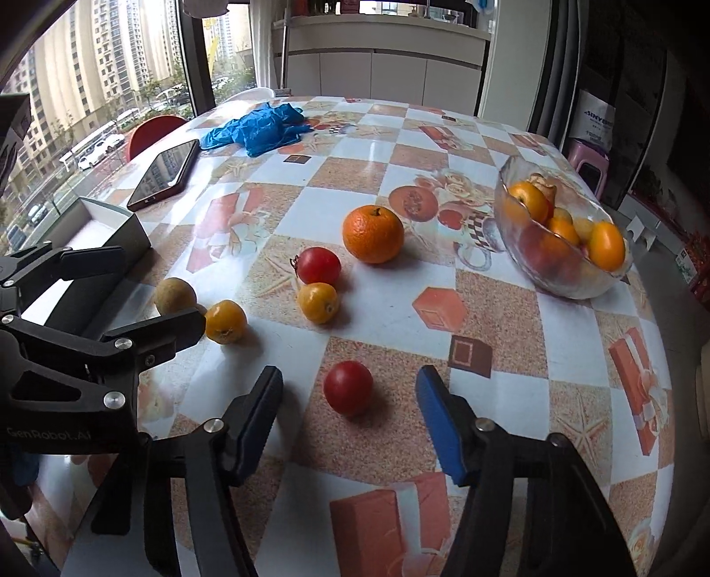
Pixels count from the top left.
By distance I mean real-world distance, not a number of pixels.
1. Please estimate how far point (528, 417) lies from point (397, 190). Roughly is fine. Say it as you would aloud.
one hundred ninety-seven millimetres
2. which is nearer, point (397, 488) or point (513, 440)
point (513, 440)
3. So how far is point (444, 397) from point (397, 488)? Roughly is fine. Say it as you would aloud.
forty-eight millimetres
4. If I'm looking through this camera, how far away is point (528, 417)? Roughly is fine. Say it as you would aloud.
one hundred ten millimetres
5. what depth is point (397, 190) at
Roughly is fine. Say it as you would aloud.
two hundred nineteen millimetres
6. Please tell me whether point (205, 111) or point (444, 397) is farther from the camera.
point (205, 111)
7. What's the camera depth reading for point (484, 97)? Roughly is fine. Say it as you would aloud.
nine hundred thirty-five millimetres
